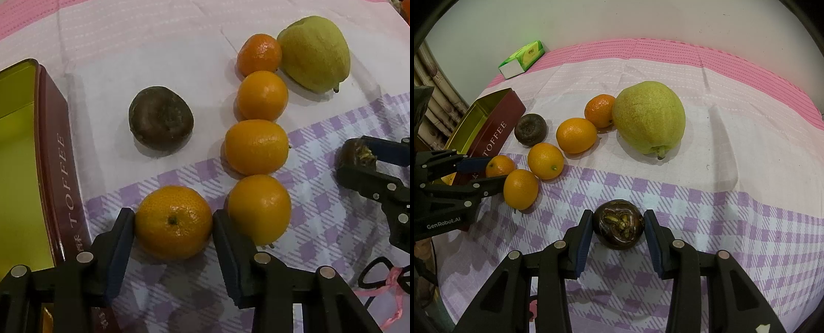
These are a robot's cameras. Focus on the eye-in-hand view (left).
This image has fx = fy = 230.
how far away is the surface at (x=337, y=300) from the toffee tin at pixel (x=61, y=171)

Straight line: 14.4 cm.

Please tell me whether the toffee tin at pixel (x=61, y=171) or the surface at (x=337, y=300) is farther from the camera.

The toffee tin at pixel (x=61, y=171) is deeper.

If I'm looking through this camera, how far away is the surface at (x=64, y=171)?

It's about 11.4 cm away.

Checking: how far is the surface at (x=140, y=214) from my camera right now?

The depth is 10.9 cm.

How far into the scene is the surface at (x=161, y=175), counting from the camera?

The camera is 14.2 cm from the surface at (x=161, y=175).

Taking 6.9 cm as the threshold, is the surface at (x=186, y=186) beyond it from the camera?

yes

